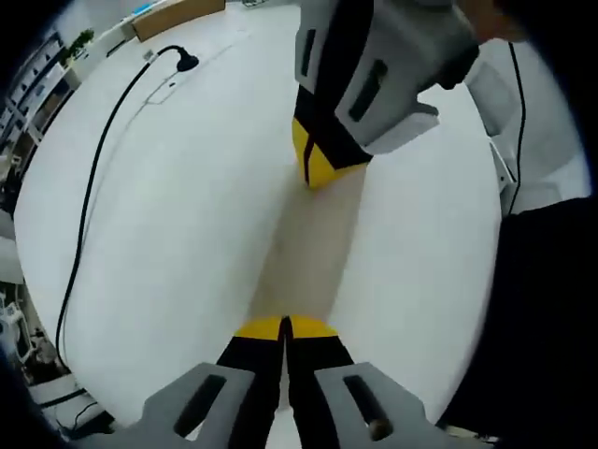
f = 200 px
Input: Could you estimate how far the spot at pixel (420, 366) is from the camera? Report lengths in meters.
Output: Estimated at 0.138m.
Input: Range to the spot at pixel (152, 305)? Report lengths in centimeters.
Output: Somewhere near 13.4cm.
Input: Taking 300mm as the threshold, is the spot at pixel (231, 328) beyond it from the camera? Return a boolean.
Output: false
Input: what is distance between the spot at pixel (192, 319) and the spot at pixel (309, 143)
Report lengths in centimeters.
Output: My estimate is 15.8cm.
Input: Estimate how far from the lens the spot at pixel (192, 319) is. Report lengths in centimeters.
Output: I'd estimate 13.6cm.
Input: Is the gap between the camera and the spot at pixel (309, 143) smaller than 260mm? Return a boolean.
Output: true
